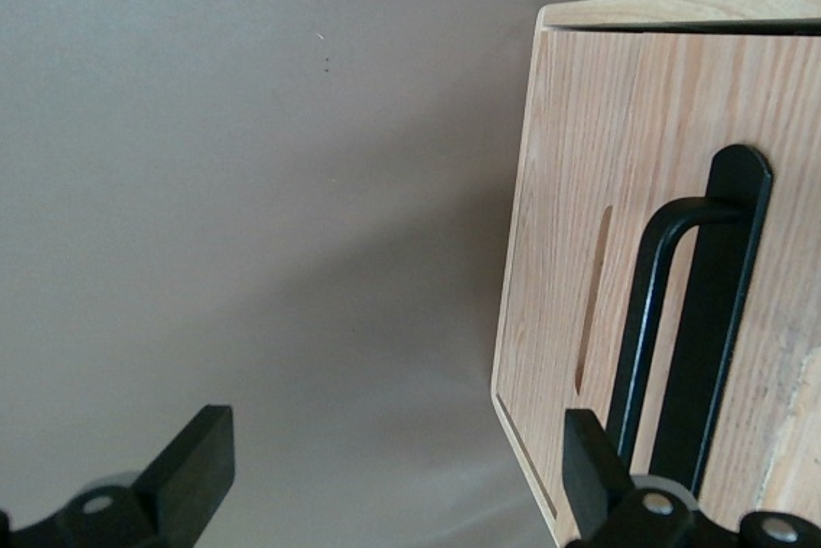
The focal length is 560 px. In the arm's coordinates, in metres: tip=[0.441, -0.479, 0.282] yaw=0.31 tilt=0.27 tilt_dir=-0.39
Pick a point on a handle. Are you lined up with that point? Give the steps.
Handle: pixel (691, 317)
Going straight down, the gripper lands at: (341, 161)
Offset right in the image ≈ 0.123 m
Offset up in the image ≈ -0.011 m
Image right, in the arm's axes = (cos(yaw), sin(yaw)) = (cos(0.31), sin(0.31)) = (0.952, 0.305)
Image up, in the arm's axes = (-sin(yaw), cos(yaw)) = (-0.305, 0.952)
Move = offset right * image right + offset up * image up = 0.123 * (0.952, 0.305) + (-0.011) * (-0.305, 0.952) = (0.120, 0.027) m
Goal = tip + move = (0.441, -0.479) + (0.120, 0.027) = (0.561, -0.452) m
Length of the move = sqrt(0.120^2 + 0.027^2) = 0.123 m
Lined up (within 0.02 m)? 0.123 >= 0.02, so no
